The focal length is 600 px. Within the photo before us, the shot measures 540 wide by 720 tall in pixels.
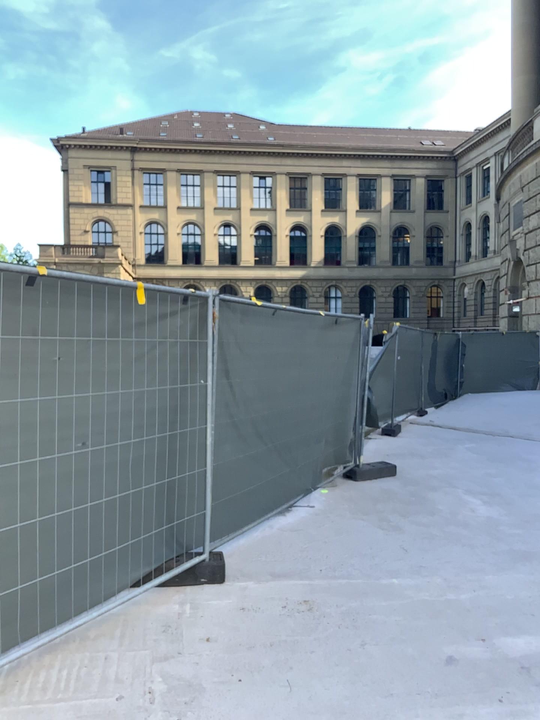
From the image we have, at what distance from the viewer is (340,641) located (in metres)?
3.31

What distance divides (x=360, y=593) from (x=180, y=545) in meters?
1.31

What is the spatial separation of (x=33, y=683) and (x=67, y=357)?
1599mm

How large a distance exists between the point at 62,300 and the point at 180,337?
3.61 feet

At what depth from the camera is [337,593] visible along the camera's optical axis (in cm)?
394

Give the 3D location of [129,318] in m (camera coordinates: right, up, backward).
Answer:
(-0.84, 0.21, -3.62)

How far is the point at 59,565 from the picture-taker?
3.38 metres

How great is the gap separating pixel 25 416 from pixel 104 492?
0.85 metres

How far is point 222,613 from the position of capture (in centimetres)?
360

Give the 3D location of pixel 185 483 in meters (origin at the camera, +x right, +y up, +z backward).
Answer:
(-0.61, -0.97, -4.43)

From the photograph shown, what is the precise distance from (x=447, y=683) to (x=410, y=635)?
481 millimetres

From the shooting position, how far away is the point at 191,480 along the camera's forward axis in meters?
4.46

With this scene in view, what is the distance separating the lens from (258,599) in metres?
3.82

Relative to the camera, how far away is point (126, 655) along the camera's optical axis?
309 centimetres

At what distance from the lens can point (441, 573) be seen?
4.30 metres

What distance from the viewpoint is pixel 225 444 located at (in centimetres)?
476

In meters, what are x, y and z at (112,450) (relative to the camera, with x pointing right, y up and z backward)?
(-0.98, -0.62, -3.79)
